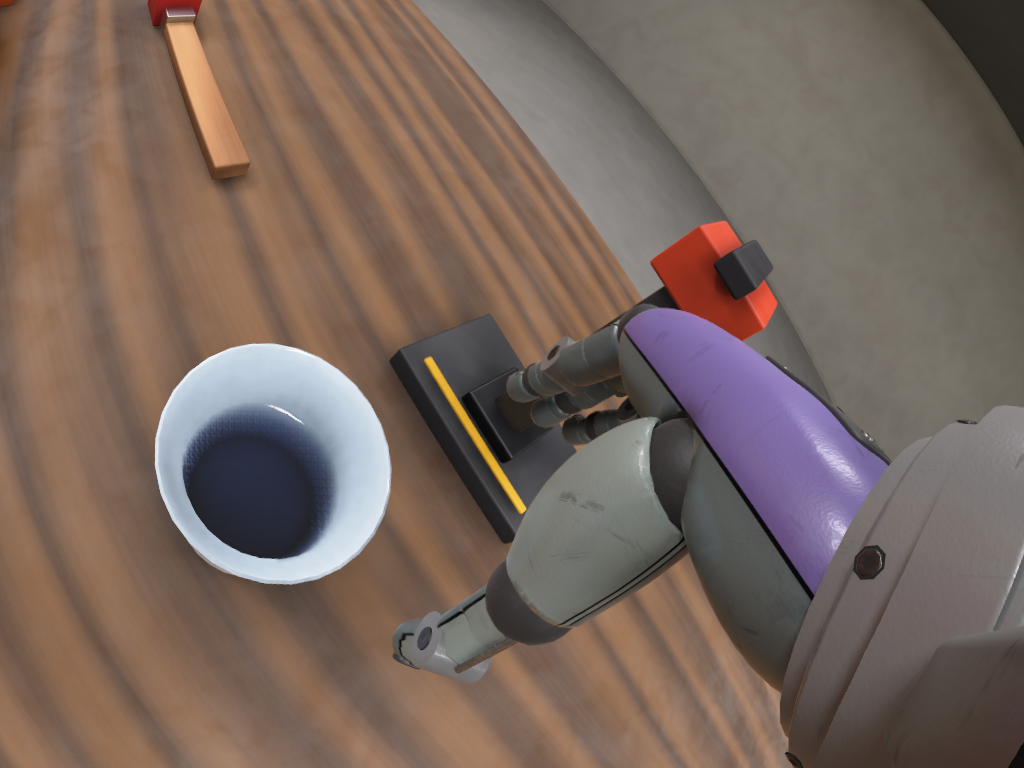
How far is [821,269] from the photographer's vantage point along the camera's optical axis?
432.1 centimetres

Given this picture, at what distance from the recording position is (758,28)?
3665 millimetres

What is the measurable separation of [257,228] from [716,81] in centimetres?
563.1

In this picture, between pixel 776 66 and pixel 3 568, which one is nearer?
pixel 3 568

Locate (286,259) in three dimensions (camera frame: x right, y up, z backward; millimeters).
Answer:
(-146, 81, -281)

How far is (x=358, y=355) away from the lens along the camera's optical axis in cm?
28.9

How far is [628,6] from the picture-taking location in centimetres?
436.3

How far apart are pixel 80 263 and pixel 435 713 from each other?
0.322 metres

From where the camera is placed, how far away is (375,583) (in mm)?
235

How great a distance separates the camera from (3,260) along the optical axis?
15.3 cm

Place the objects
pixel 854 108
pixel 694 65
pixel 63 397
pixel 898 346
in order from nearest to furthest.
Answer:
pixel 63 397 → pixel 854 108 → pixel 898 346 → pixel 694 65

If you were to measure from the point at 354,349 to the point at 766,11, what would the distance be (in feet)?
19.129

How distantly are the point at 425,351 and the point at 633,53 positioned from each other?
19.630 feet

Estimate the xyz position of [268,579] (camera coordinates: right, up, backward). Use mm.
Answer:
(-76, -61, -128)

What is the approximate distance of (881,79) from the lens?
10.235 ft

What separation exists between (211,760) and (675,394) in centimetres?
24.5

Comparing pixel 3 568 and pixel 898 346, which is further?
pixel 898 346

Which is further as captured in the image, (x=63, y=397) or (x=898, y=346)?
(x=898, y=346)

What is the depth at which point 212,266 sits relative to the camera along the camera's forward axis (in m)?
0.245

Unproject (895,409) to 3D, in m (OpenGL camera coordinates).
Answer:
(4.335, -0.288, -4.215)

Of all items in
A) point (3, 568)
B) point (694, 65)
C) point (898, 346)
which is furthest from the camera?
point (694, 65)

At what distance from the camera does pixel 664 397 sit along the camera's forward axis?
91 mm

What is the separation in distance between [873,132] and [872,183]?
0.545 m
